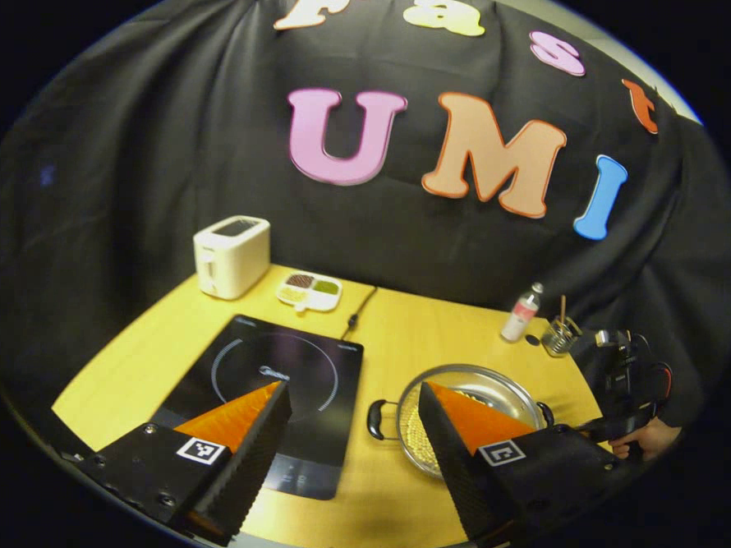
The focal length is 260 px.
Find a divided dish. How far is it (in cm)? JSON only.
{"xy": [309, 291], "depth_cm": 66.4}
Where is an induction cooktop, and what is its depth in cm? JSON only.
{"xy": [312, 429], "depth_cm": 29.1}
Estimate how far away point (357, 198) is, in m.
0.619
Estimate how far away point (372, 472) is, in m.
0.269
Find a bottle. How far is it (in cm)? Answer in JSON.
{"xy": [521, 312], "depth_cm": 54.9}
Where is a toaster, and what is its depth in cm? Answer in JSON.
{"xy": [231, 255], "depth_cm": 52.2}
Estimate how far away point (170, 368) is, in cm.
35.2
